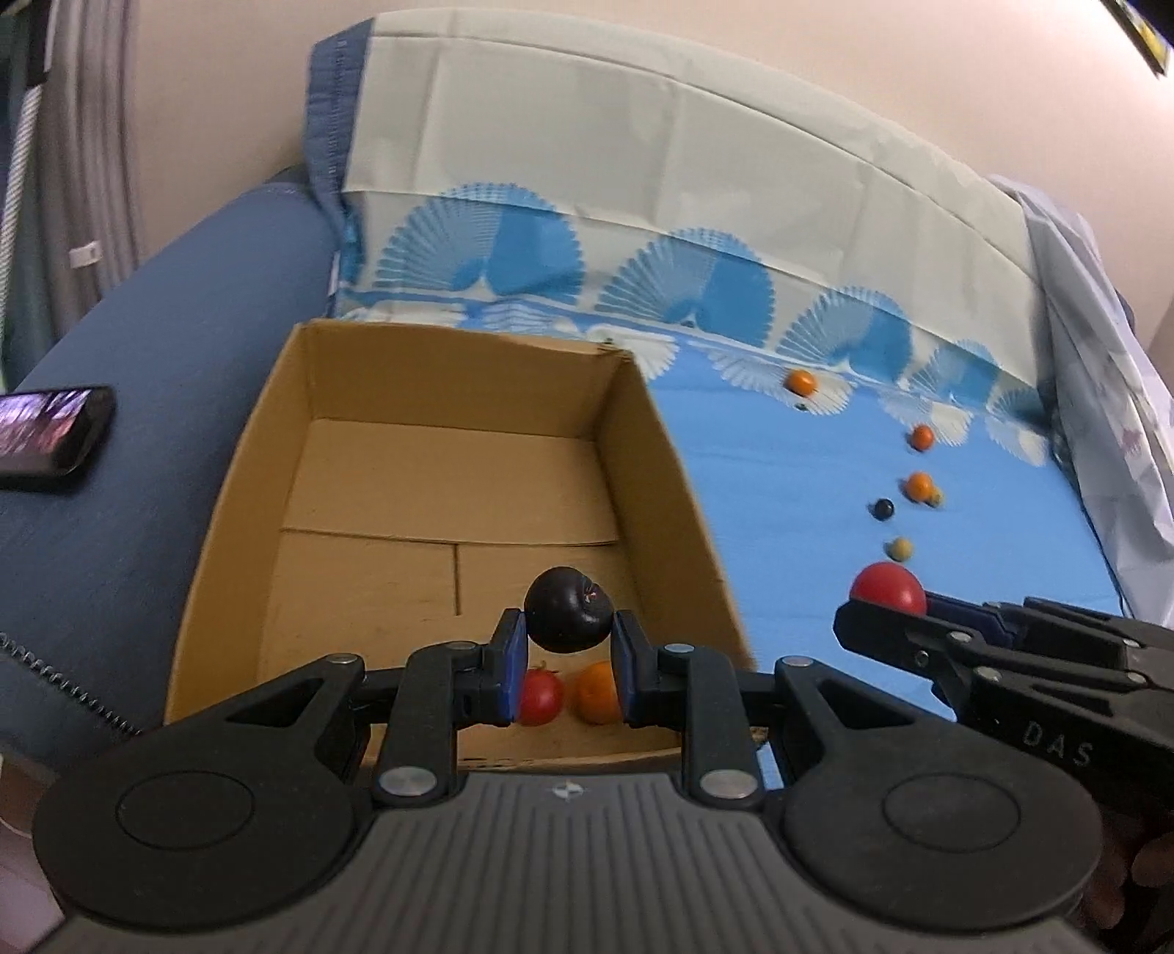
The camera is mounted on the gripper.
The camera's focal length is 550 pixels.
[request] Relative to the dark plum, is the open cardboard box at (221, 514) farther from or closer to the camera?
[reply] Farther.
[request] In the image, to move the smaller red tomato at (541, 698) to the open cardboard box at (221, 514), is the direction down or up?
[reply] Up.
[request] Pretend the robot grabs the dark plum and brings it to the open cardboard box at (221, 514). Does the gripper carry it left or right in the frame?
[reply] Left.
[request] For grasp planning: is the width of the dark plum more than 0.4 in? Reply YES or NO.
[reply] YES.
